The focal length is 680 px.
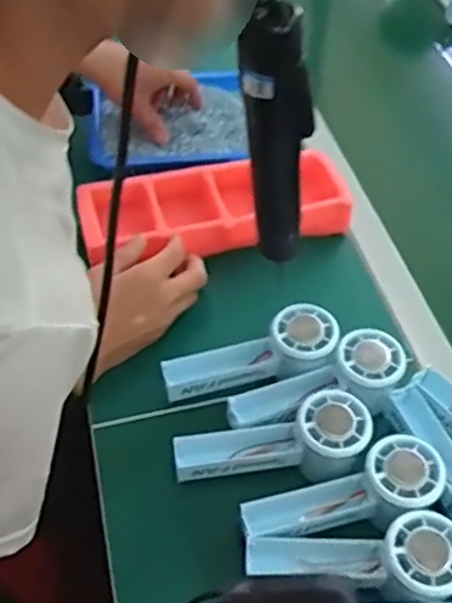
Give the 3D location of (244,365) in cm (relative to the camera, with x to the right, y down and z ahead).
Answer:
(1.7, 5.5, 59.4)

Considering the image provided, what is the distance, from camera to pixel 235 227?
69.8cm

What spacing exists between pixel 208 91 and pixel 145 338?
380 mm

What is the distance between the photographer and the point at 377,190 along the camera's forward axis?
1.96m

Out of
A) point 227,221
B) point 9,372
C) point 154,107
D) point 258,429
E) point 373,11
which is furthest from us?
point 373,11

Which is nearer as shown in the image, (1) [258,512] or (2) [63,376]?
(2) [63,376]

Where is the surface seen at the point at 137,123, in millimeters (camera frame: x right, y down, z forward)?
(-101, -205, 792)

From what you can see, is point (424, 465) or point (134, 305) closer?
point (424, 465)

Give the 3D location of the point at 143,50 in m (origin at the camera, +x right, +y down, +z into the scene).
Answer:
(-0.049, -0.149, 0.407)

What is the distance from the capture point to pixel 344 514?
50.5 cm

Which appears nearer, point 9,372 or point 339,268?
point 9,372

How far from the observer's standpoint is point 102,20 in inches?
14.13

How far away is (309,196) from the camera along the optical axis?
715mm

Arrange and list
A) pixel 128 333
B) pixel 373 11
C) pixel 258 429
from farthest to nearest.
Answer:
pixel 373 11
pixel 128 333
pixel 258 429

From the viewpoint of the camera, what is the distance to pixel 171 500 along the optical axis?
552 millimetres

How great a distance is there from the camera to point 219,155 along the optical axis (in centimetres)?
80.1

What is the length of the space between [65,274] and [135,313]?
8.57 inches

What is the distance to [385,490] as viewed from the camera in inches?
19.31

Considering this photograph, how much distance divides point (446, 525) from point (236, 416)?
0.18 meters

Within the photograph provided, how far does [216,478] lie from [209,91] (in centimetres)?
50.9

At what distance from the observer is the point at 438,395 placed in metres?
0.59

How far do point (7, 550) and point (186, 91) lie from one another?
0.57 m

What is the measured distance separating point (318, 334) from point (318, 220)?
0.17m
